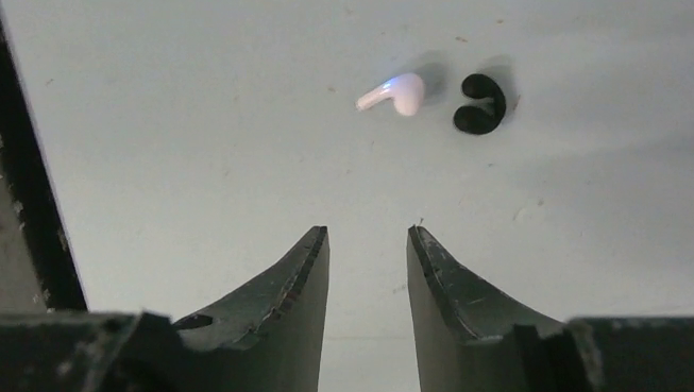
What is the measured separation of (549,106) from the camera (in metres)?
0.20

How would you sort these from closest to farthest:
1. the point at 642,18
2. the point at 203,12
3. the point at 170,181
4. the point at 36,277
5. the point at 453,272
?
the point at 453,272 → the point at 642,18 → the point at 203,12 → the point at 170,181 → the point at 36,277

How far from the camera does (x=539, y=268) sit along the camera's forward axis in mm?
225

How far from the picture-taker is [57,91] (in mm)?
235

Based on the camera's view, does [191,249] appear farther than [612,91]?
Yes

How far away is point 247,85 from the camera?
218 millimetres

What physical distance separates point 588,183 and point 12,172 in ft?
0.97

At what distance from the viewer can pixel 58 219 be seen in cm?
26.3

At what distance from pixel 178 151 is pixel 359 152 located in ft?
0.30

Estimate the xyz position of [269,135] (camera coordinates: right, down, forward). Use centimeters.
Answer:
(-3.8, -3.0, 22.5)

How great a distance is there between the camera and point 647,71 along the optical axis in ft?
0.62

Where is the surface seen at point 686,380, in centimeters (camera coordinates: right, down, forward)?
(2.4, 1.3, 3.1)

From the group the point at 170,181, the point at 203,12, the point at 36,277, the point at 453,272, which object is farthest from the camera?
the point at 36,277

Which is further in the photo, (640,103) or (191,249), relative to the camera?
(191,249)

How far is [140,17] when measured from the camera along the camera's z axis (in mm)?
216

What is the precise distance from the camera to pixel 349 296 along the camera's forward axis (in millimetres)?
247

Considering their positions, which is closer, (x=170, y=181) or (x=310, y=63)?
(x=310, y=63)

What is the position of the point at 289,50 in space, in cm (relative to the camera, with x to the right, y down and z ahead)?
(-2.6, -6.7, 21.0)

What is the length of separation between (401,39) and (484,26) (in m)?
0.04

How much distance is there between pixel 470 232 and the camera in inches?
8.84

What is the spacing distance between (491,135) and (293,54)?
0.324 ft

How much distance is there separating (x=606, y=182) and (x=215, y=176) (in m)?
0.19

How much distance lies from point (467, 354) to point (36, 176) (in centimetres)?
26.9
